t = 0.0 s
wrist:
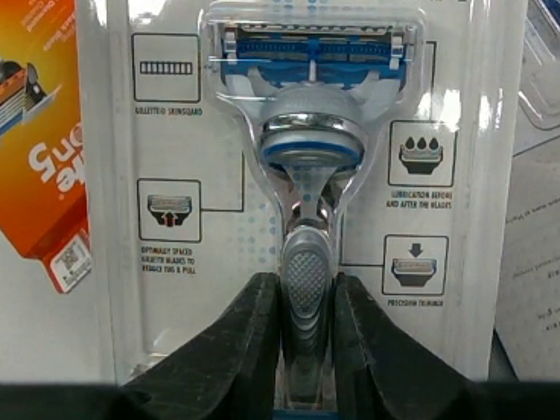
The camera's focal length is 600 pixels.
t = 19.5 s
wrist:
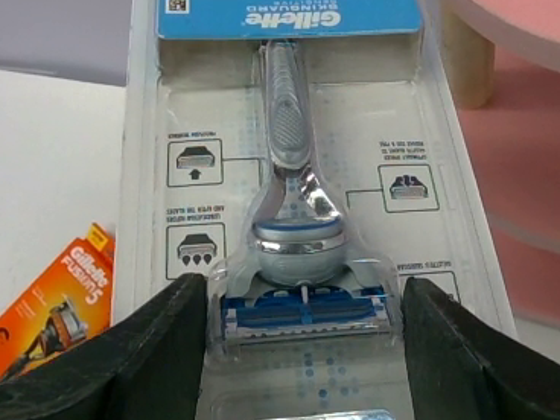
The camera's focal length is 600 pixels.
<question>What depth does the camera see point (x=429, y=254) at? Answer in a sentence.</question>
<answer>The distance from the camera to point (x=429, y=254) is 0.161m.</answer>
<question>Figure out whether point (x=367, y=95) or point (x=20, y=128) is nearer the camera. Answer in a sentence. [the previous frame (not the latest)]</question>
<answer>When point (x=20, y=128) and point (x=367, y=95) are compared by distance to the camera, the closer is point (x=367, y=95).</answer>
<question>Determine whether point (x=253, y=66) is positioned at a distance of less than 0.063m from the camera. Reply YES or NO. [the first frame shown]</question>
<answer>NO</answer>
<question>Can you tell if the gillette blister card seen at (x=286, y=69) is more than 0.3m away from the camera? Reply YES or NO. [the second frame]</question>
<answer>NO</answer>
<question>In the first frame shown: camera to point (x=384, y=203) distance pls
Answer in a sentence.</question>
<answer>The z-distance from the camera to point (x=384, y=203) is 0.140m.</answer>
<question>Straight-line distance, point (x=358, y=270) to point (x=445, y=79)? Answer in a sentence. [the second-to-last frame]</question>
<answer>Going straight from point (x=358, y=270) to point (x=445, y=79) covers 0.049m.</answer>
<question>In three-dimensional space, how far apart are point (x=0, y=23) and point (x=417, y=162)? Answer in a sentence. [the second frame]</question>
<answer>The real-world distance between point (x=0, y=23) and point (x=417, y=162) is approximately 0.678m.</answer>
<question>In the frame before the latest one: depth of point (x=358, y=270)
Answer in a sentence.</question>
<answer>Point (x=358, y=270) appears at a camera distance of 0.145m.</answer>
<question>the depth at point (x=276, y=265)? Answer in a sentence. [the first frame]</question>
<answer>Point (x=276, y=265) lies at roughly 0.148m from the camera.</answer>
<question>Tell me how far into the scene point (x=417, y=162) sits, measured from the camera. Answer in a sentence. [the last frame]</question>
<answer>Point (x=417, y=162) is at a depth of 0.175m.</answer>
